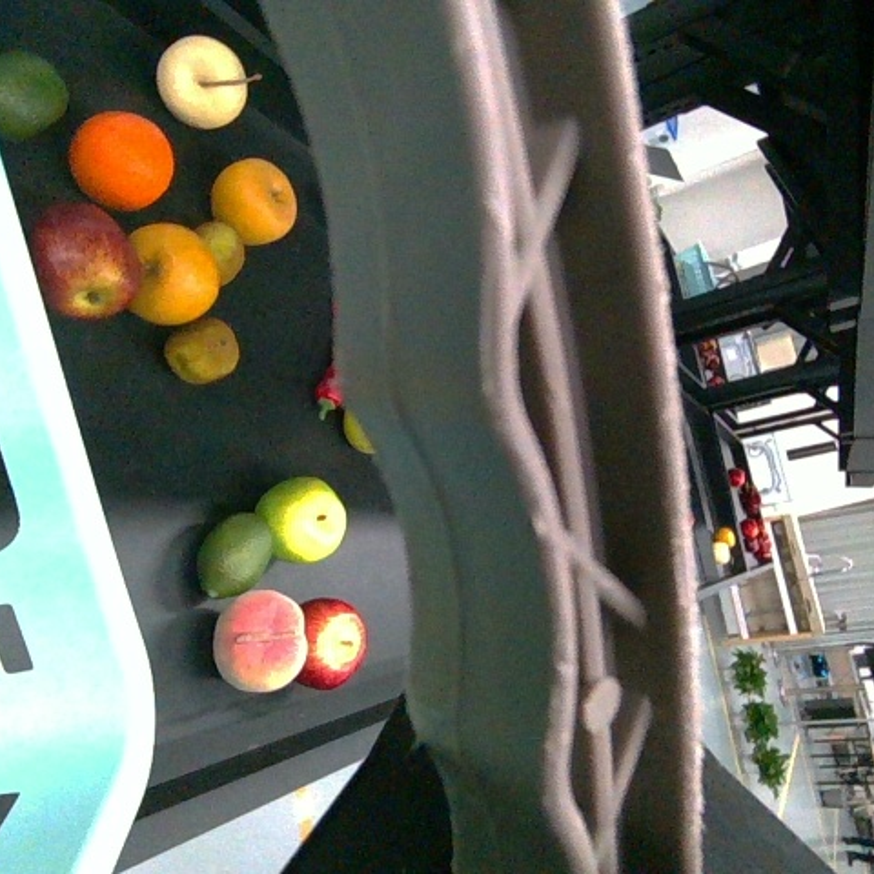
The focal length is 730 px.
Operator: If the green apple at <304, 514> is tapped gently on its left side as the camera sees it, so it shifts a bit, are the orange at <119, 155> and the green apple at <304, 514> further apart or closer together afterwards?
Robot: Further apart
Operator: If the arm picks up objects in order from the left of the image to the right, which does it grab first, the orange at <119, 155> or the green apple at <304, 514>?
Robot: The orange
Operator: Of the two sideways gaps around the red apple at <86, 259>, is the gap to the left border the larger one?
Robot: No
